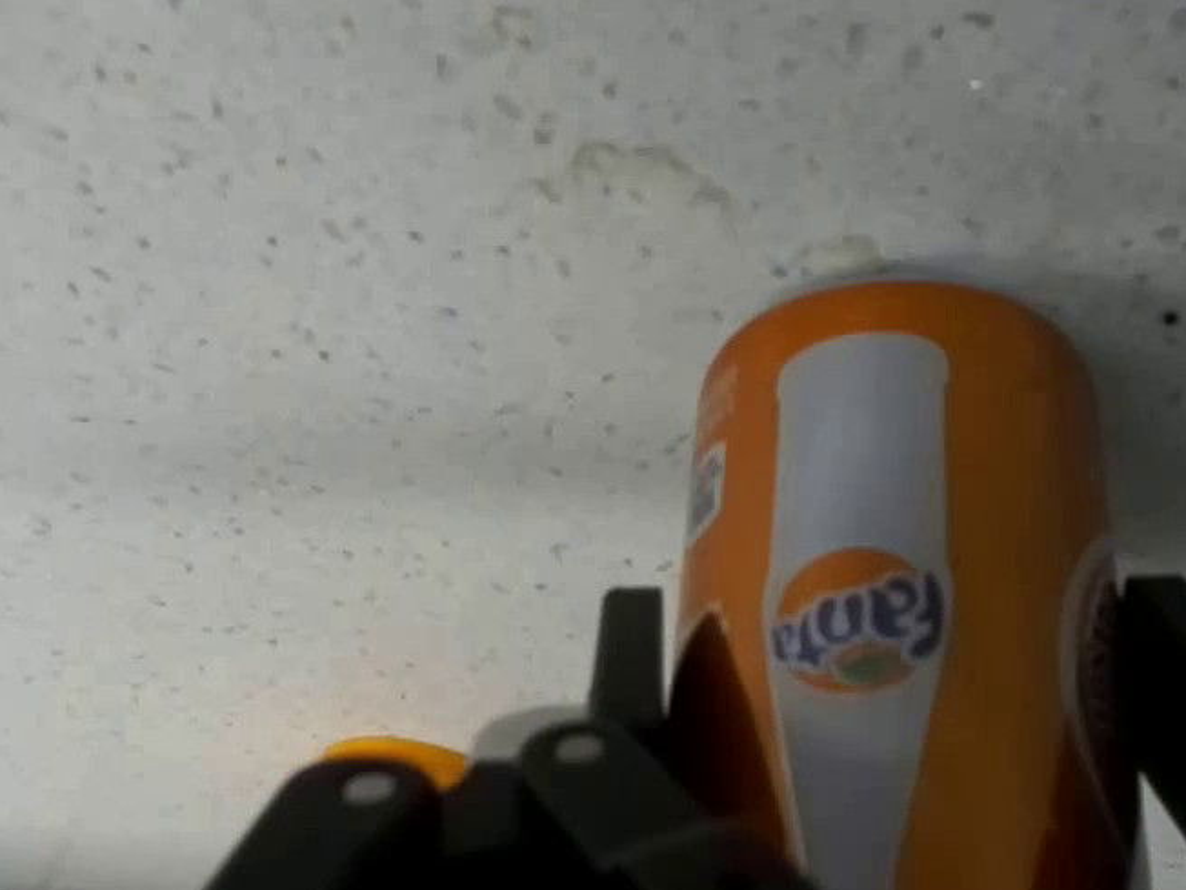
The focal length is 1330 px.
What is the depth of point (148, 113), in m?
0.170
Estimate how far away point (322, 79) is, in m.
0.160
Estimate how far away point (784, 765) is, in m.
0.128
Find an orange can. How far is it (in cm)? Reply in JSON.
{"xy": [894, 730], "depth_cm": 12.6}
